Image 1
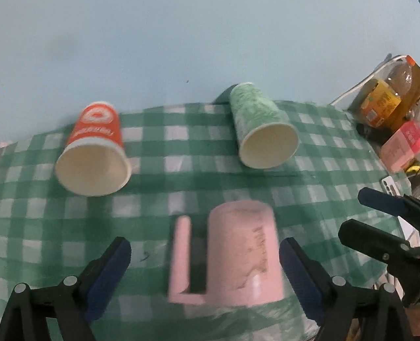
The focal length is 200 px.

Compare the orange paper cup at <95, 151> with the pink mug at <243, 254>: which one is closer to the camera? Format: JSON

{"result": "pink mug"}

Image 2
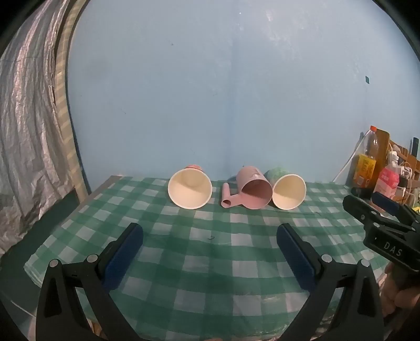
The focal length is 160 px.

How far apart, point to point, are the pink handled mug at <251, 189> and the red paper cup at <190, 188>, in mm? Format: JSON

{"result_mm": 154}

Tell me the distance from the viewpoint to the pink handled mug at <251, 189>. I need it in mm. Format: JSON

{"result_mm": 387}

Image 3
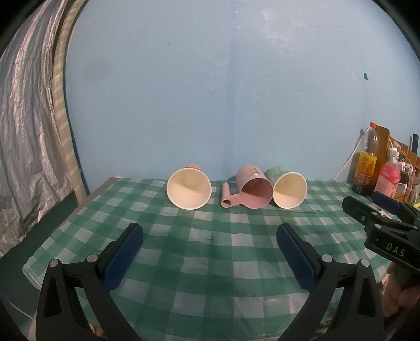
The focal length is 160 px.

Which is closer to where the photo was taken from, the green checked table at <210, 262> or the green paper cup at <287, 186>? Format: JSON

{"result": "green checked table"}

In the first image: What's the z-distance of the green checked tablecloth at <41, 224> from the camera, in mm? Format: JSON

{"result_mm": 186}

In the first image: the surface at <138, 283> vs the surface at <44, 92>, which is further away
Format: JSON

{"result": "surface at <44, 92>"}

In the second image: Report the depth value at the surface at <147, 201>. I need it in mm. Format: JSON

{"result_mm": 343}

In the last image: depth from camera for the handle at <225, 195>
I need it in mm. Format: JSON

{"result_mm": 350}

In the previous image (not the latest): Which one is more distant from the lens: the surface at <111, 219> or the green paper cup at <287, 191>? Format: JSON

{"result": "green paper cup at <287, 191>"}

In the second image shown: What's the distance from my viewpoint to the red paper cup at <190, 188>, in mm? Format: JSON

{"result_mm": 404}

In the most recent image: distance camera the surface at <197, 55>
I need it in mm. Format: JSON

{"result_mm": 334}

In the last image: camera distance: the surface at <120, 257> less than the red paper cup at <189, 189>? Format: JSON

{"result": true}

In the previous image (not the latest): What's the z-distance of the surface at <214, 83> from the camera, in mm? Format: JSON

{"result_mm": 369}

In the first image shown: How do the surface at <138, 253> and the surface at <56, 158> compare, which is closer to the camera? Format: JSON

{"result": "surface at <138, 253>"}

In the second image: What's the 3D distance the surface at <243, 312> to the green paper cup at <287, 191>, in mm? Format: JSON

{"result_mm": 327}

